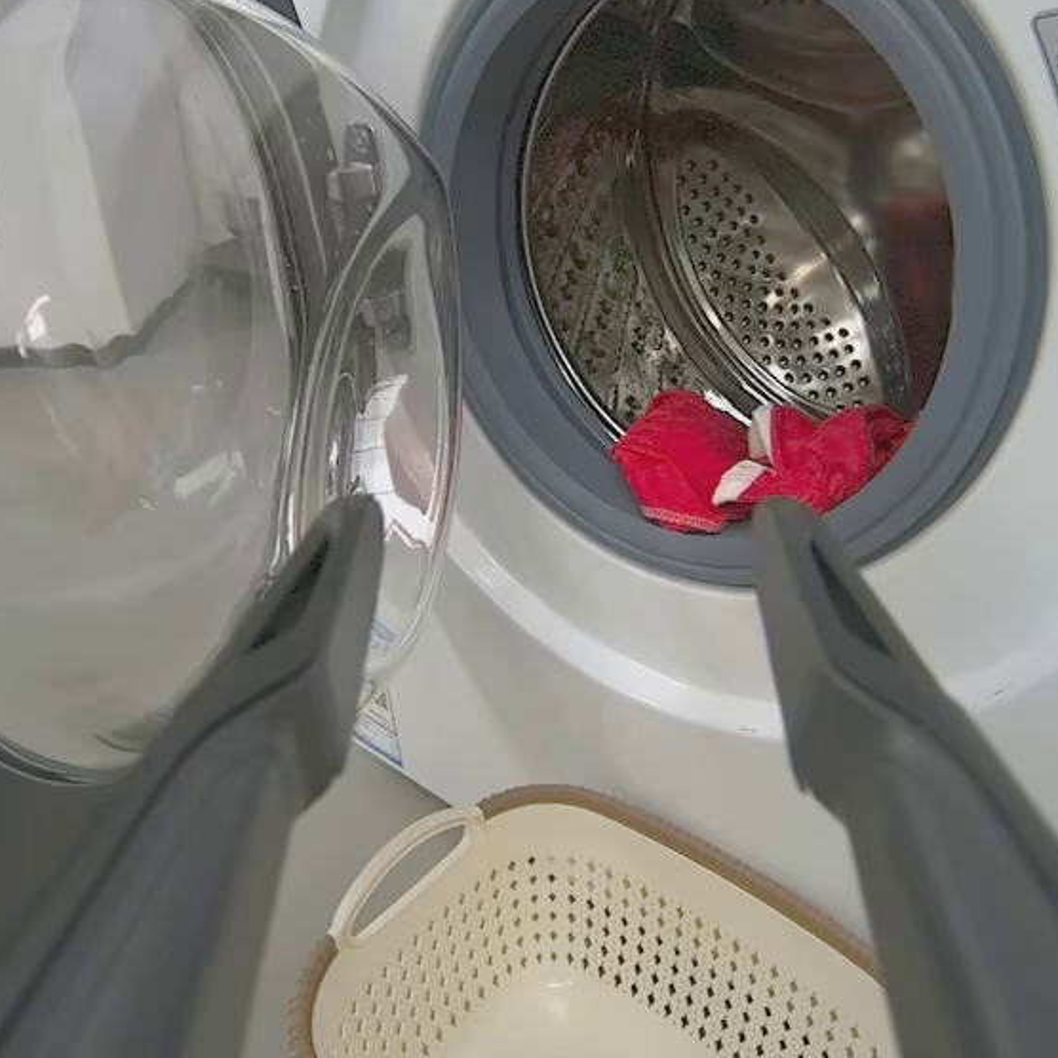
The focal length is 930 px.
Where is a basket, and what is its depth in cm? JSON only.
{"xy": [585, 937], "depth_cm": 62.3}
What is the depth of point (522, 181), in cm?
59.3
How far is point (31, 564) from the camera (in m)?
0.257
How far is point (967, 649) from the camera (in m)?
0.422
